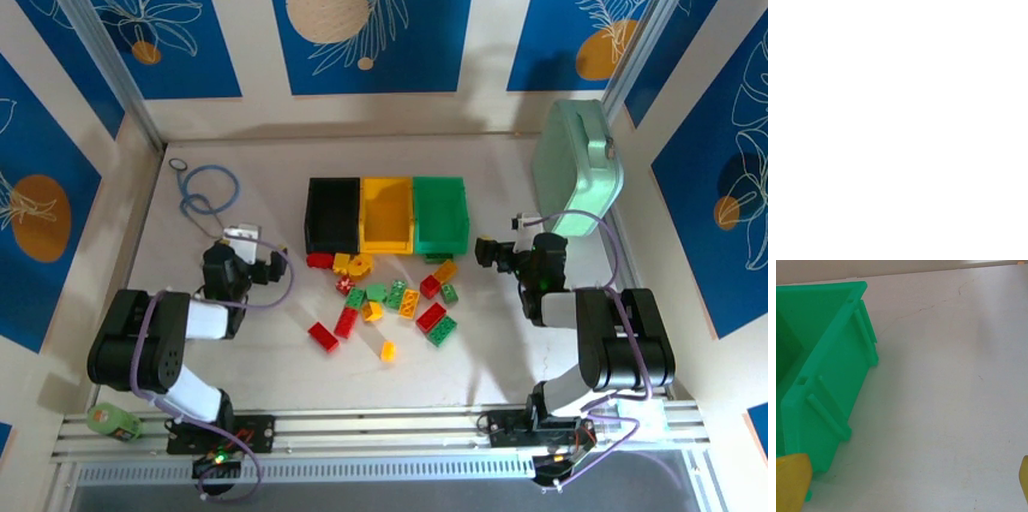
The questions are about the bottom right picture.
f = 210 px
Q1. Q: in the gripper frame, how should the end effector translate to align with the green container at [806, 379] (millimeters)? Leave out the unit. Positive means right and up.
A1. -70, 17

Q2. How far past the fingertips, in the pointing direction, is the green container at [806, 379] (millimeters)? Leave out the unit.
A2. 55

